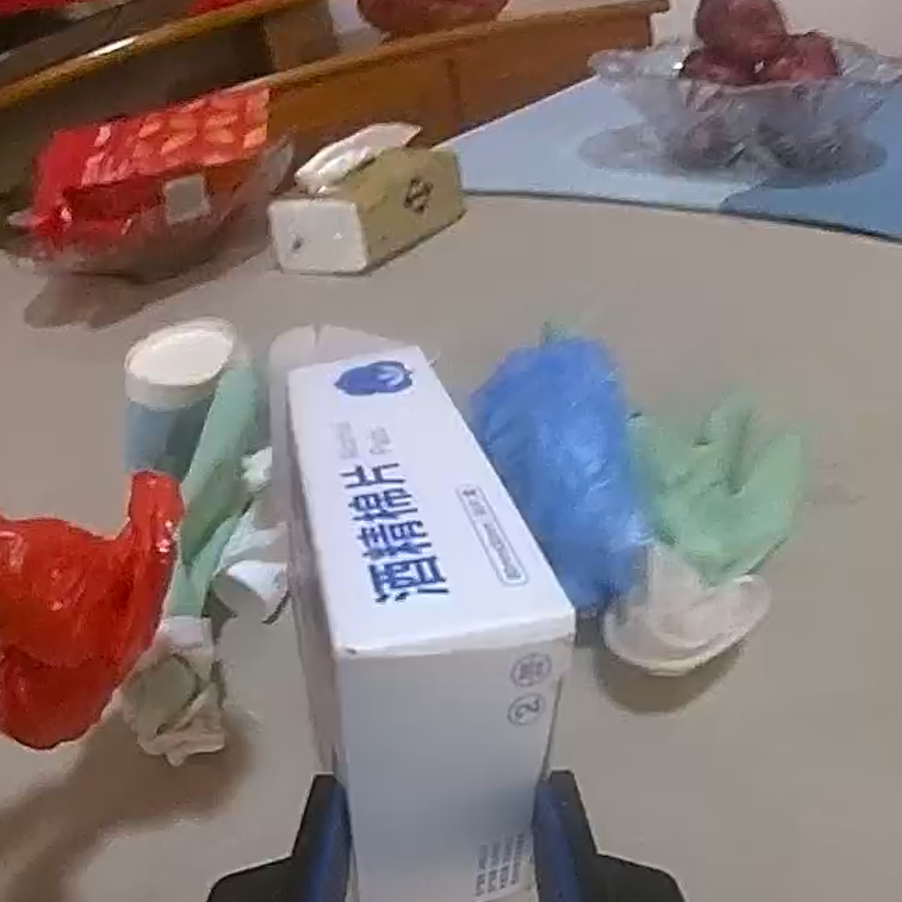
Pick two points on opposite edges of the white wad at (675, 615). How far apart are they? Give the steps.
Physical size ~ 3.6 cm
Edge pixels: (623, 598), (744, 639)
Size in the image = sqrt((744 - 623)**2 + (639 - 598)**2) = 128 px
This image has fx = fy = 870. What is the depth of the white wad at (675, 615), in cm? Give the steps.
Depth = focal length * physical size / size in the image = 870 * 3.6 / 128 = 24.5 cm
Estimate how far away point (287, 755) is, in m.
0.26
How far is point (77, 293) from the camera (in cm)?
69.6
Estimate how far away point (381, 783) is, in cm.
11.6
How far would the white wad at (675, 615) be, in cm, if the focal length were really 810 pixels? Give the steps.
Depth = focal length * physical size / size in the image = 810 * 3.6 / 128 = 22.8 cm
